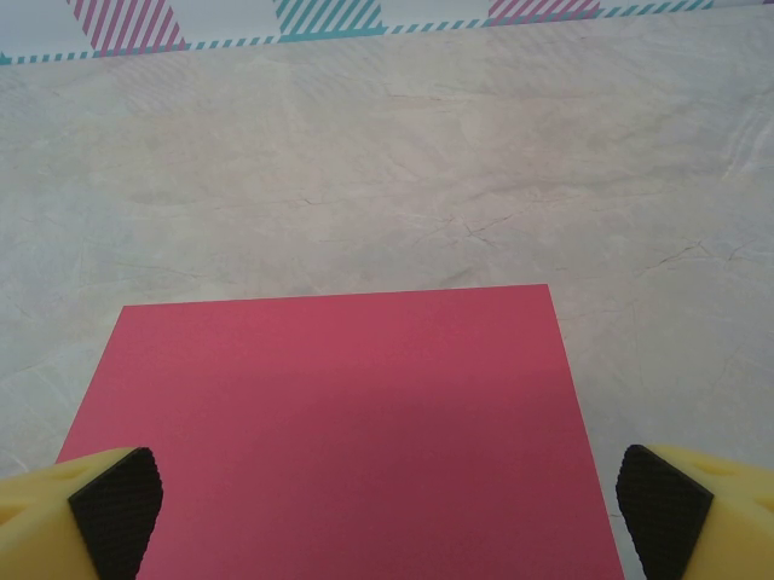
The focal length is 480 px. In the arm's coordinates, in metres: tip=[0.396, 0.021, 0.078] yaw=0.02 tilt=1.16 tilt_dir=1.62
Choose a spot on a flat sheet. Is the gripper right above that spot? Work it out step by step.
Flat sheet: at (351, 423)
Where the gripper would land: (408, 548)
Error right in the picture ≈ -0.019 m
Error up in the picture ≈ 0.040 m
Picture right, in the arm's axes = (cos(yaw), sin(yaw)) = (cos(0.02), sin(0.02)) = (1.000, 0.020)
Picture up, in the arm's axes = (-sin(yaw), cos(yaw)) = (-0.020, 1.000)
Move = error right × picture right + error up × picture up = -0.019 × (1.000, 0.020) + 0.040 × (-0.020, 1.000) = (-0.020, 0.040) m
New position = tip + move = (0.396, 0.021) + (-0.020, 0.040) = (0.376, 0.061) m
Length of the move = √((-0.020)² + 0.040²) = 0.045 m
Lined up (within 0.02 m)? 0.045 ≥ 0.02, so no
